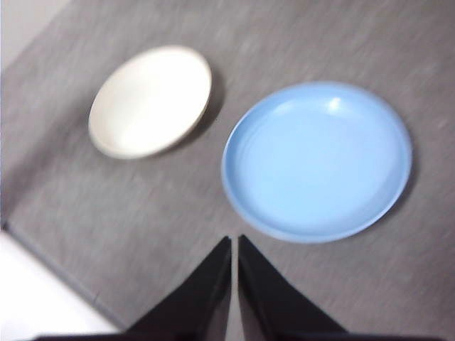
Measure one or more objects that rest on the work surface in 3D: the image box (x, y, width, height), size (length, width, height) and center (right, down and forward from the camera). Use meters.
- blue plate: [222, 82, 190, 160]; [0.194, 0.190, 0.025]; [0.093, -0.013, 0.365] m

